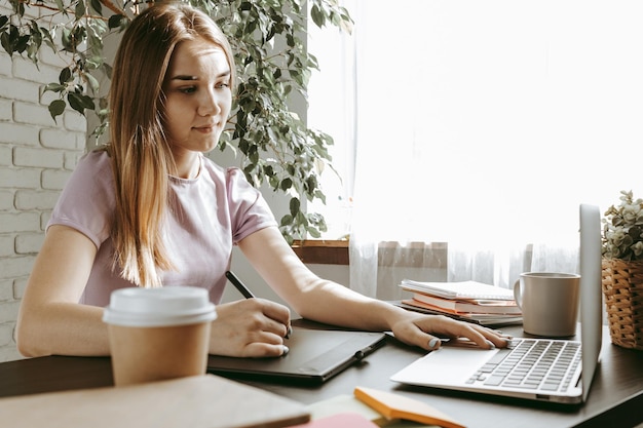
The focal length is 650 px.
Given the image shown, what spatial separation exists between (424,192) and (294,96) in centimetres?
75

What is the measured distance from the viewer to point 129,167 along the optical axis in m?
1.34

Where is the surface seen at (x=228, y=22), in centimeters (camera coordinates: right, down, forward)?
(-31, -65, 219)

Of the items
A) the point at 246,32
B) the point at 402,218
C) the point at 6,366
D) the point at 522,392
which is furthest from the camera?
the point at 402,218

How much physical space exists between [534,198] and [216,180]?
3.67ft

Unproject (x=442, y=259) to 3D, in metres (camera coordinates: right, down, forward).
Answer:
(0.44, 0.17, 2.38)

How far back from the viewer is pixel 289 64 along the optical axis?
206cm

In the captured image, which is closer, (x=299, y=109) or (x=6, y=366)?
(x=6, y=366)

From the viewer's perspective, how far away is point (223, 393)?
16.6 inches

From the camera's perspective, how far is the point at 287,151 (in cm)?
280

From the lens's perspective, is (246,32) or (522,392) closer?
(522,392)

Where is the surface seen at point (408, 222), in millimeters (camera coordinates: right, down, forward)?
(327, 31, 2451)

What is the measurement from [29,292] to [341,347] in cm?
52

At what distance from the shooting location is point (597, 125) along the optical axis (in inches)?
82.0

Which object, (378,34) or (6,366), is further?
(378,34)

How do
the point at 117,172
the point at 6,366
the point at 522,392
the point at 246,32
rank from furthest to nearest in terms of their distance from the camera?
the point at 246,32, the point at 117,172, the point at 6,366, the point at 522,392

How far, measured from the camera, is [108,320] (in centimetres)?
44

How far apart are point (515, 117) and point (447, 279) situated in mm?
613

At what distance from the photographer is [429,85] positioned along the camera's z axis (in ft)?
7.84

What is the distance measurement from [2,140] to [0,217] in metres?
0.29

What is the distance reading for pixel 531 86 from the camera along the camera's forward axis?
2.19 m

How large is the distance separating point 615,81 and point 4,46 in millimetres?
1844

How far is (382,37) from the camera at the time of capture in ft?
8.13
